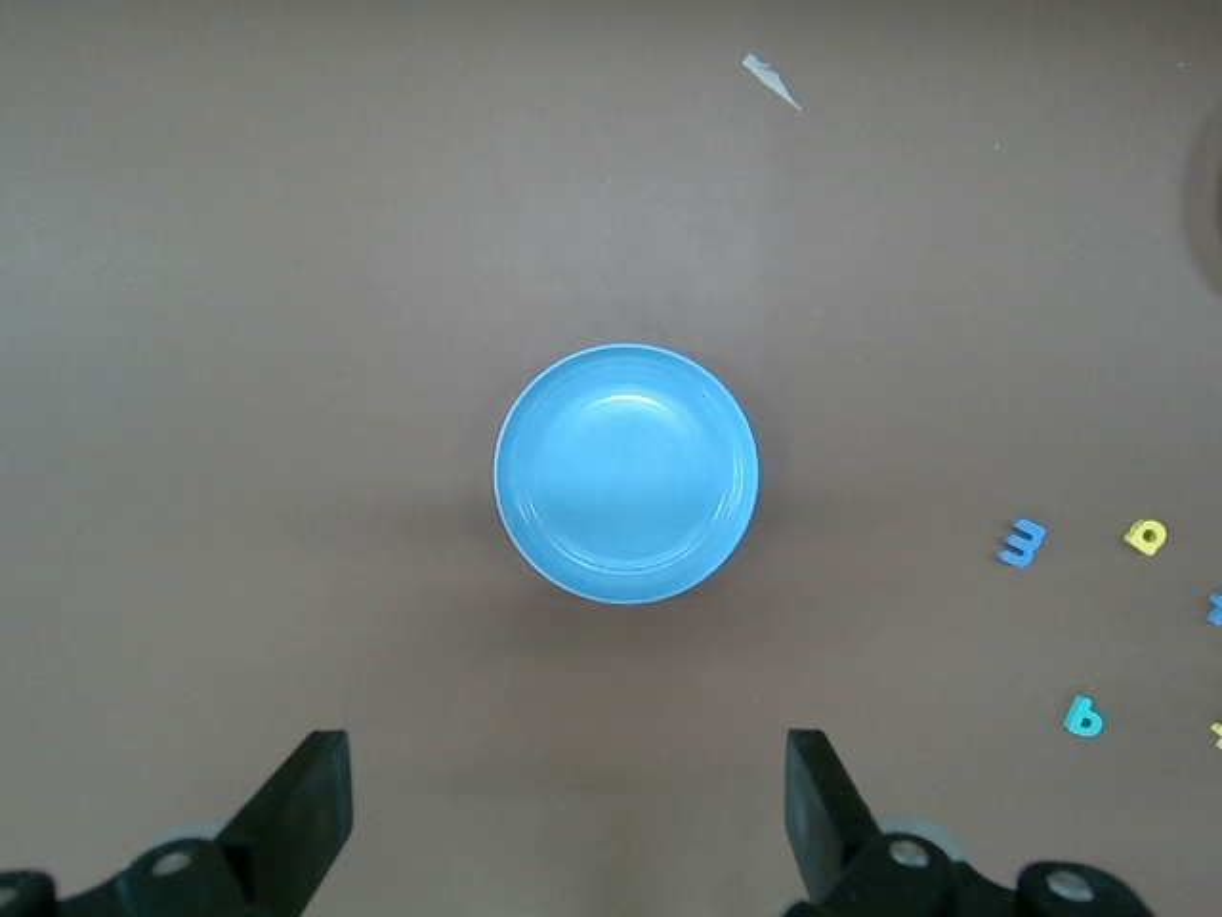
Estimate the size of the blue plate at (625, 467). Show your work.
True size ≈ 19.6 cm
Edges: (495, 473), (757, 473)
Size in pixels = 757 - 495 = 262 px
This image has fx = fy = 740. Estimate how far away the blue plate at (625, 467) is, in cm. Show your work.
Distance from the camera = focal length × true size / size in pixels = 740 × 19.6 / 262 = 55.4 cm
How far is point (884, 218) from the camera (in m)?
0.548
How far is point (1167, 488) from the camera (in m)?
0.576
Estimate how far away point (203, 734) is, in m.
0.615
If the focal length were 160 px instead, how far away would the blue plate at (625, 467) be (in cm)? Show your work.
Distance from the camera = focal length × true size / size in pixels = 160 × 19.6 / 262 = 12.0 cm
